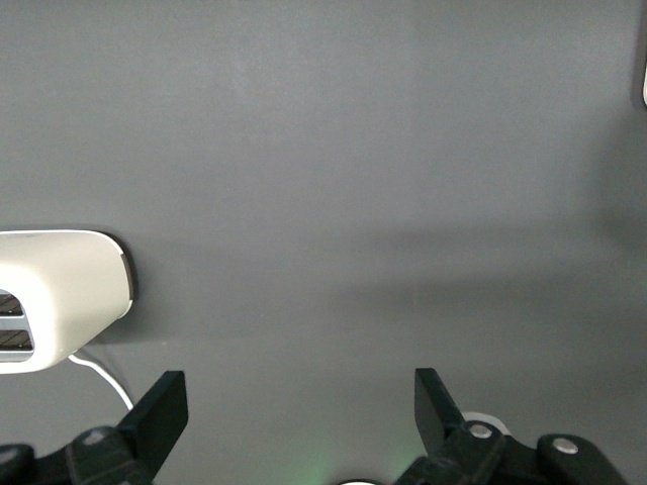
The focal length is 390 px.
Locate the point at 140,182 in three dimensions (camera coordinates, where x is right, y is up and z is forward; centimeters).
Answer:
(-25.0, 8.6, 52.2)

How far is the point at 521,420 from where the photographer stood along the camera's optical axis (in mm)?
592

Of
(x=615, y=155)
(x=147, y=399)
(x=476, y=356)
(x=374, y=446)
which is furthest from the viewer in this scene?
(x=374, y=446)

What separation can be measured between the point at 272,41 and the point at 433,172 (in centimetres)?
25.3

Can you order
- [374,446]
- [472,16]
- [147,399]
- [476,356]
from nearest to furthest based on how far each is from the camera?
[147,399] < [472,16] < [476,356] < [374,446]

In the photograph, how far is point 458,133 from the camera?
484 millimetres

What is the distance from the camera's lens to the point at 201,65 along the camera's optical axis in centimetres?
47.8

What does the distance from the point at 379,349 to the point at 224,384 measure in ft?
0.802

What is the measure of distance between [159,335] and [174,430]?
49.2 centimetres

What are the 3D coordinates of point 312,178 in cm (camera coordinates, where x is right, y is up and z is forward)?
(-1.8, 8.9, 50.8)

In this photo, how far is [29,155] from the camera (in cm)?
52.0

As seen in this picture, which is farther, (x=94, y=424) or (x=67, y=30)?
(x=94, y=424)

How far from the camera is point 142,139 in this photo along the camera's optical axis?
19.95 inches

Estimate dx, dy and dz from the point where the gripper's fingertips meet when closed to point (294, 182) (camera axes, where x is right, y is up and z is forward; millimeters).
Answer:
(-31, 146, 347)

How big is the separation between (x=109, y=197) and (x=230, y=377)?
0.314 meters

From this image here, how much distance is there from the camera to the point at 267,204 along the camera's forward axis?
0.522 m

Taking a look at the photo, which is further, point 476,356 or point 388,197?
point 476,356

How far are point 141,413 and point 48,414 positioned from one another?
69.1 cm

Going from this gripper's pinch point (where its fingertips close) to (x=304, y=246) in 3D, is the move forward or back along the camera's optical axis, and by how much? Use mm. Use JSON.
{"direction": "forward", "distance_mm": 370}

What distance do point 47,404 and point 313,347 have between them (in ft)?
1.482

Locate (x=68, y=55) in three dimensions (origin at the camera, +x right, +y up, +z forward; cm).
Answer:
(-32.1, 23.9, 48.3)

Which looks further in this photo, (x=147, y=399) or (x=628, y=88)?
(x=628, y=88)

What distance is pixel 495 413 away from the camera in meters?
0.591

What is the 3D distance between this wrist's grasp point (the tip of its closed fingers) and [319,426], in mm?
502

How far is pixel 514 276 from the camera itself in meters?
0.531

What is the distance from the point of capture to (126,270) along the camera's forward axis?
54.1cm

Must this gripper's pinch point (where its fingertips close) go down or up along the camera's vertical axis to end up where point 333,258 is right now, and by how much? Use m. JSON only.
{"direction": "up", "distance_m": 0.047}
